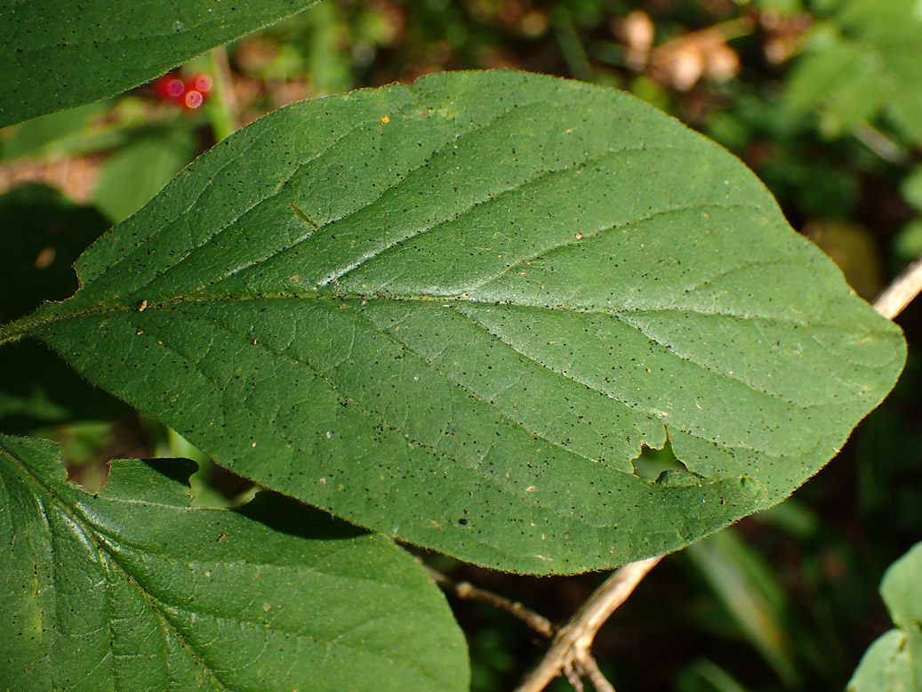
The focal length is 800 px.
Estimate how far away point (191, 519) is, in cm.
5.9
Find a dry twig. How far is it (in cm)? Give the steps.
Pixel: (494, 601)
Opposite edges: (426, 569), (555, 629)
Size in pixels = √((555 − 426)² + (629 − 569)²) = 142 px
Real size ≈ 1.2 cm
Depth = focal length × real size ÷ size in pixels = 800 × 1.2 ÷ 142 = 6.8 cm
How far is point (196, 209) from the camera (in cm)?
5.8
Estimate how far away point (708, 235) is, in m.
0.060
